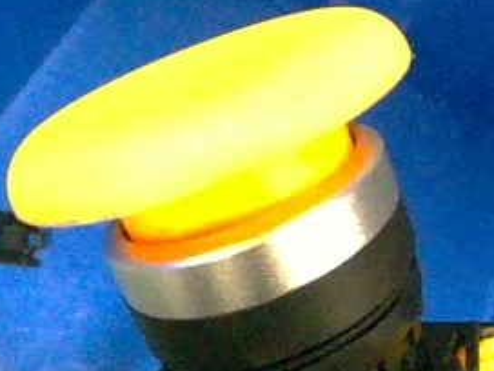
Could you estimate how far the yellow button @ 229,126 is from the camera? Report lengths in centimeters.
6.4 cm
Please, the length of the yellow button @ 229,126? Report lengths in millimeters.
41 mm
